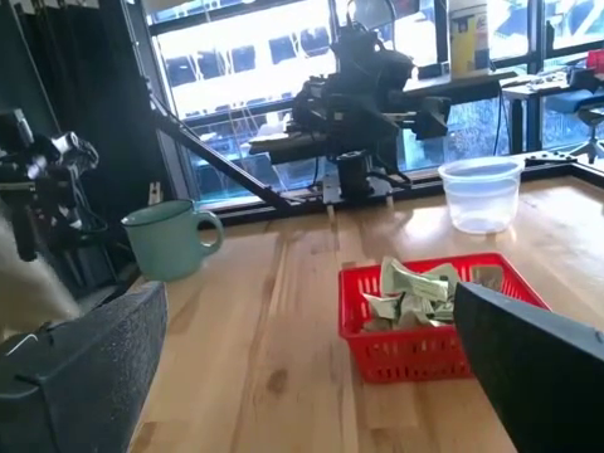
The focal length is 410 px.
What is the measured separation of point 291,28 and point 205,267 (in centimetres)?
121.3

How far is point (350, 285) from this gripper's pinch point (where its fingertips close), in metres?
0.300

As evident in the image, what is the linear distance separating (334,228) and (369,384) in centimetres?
36.2

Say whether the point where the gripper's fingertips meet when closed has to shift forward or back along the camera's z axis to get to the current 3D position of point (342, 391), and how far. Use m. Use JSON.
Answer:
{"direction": "forward", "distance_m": 0.222}

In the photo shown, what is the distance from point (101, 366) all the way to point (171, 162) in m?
0.751

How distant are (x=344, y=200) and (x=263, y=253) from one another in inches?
8.08

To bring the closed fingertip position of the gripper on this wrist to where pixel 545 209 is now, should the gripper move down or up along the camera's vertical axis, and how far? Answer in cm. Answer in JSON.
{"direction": "up", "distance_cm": 4.4}

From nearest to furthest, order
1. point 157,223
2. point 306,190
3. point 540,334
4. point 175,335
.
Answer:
1. point 540,334
2. point 175,335
3. point 157,223
4. point 306,190

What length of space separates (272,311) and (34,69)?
0.516 metres

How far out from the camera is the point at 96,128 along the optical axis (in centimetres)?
66.7

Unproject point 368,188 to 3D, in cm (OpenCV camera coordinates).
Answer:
(11.7, -6.9, 74.4)

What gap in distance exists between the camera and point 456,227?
0.595 m

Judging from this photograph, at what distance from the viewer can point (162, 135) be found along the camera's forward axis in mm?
752

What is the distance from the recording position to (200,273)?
58.7cm

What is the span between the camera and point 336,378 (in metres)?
0.348

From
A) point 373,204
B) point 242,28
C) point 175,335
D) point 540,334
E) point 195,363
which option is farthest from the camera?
point 242,28

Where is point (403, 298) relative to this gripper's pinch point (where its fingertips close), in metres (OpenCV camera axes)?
(0.080, 0.041, 0.238)

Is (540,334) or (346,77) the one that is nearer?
(540,334)

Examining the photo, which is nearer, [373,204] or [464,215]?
[464,215]

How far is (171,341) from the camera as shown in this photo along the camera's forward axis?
432mm

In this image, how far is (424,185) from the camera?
744 mm

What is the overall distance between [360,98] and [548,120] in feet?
8.997

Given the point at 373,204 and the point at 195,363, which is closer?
the point at 195,363

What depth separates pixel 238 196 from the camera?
0.866 metres

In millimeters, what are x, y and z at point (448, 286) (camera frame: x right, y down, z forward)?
(120, 49, 346)

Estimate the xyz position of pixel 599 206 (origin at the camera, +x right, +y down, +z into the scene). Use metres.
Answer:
(0.410, -0.027, 0.588)

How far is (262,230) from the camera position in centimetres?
71.6
